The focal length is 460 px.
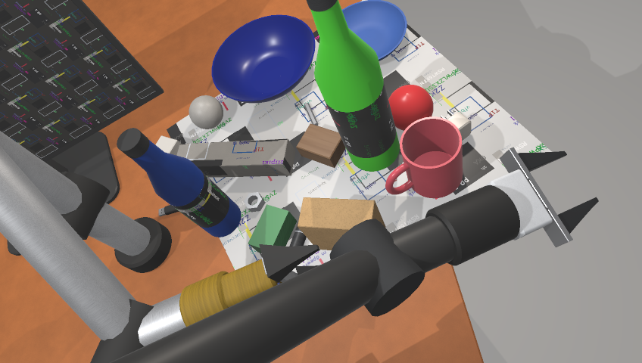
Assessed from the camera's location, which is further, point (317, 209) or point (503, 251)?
point (503, 251)

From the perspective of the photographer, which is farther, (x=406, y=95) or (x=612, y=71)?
(x=612, y=71)

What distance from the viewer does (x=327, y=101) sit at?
0.551m

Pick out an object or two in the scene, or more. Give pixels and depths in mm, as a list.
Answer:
- bowl (263,59): 837 mm
- ball (206,112): 755 mm
- block (272,228): 636 mm

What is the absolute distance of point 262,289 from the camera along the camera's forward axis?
42.6cm

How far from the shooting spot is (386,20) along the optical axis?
0.789 m

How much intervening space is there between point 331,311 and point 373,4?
1.980 feet

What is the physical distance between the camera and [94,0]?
1094 millimetres

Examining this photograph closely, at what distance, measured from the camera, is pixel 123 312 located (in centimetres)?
45.2

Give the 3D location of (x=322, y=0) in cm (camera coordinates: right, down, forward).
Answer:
(0.2, -17.0, 43.2)

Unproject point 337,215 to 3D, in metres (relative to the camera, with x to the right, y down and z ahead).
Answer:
(0.020, 0.041, 0.560)

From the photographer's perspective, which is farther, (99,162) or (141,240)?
(99,162)

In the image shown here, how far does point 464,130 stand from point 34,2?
579 millimetres

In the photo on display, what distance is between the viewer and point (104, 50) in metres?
0.664

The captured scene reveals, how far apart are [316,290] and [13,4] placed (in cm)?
52.8

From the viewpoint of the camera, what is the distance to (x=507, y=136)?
64.1cm

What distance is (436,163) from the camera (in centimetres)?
64.8

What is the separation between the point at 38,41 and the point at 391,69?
509mm
